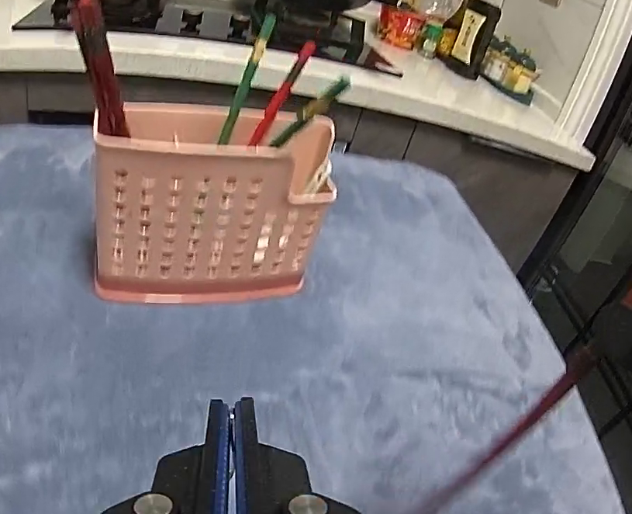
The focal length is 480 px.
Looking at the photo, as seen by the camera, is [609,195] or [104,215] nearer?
[104,215]

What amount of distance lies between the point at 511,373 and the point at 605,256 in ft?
3.270

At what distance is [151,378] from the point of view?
1.065 feet

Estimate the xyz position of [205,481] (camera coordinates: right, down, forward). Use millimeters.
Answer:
(-21, 46, 88)

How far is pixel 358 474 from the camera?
31.9cm

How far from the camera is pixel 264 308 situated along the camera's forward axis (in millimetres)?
411

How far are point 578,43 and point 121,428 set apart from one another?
133.7 centimetres

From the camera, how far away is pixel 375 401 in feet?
1.224

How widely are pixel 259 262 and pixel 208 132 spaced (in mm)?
113

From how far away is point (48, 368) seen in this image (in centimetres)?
30.1

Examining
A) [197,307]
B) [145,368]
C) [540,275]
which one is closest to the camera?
[145,368]

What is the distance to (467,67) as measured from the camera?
1144mm

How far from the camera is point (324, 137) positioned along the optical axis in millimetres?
394

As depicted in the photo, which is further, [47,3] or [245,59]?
[47,3]

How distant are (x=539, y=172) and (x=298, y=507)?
114.9 cm

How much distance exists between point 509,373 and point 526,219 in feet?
2.687

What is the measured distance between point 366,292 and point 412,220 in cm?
17.3

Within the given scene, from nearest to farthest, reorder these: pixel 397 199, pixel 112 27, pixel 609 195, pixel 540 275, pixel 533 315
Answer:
pixel 533 315
pixel 397 199
pixel 112 27
pixel 609 195
pixel 540 275

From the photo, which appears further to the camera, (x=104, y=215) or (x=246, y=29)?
(x=246, y=29)

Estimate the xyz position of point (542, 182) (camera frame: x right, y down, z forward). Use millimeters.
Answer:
(566, -186, 1081)

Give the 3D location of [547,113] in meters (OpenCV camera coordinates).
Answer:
(0.661, -0.400, 1.185)

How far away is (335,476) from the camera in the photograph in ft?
1.026

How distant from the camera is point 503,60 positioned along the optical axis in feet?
3.947
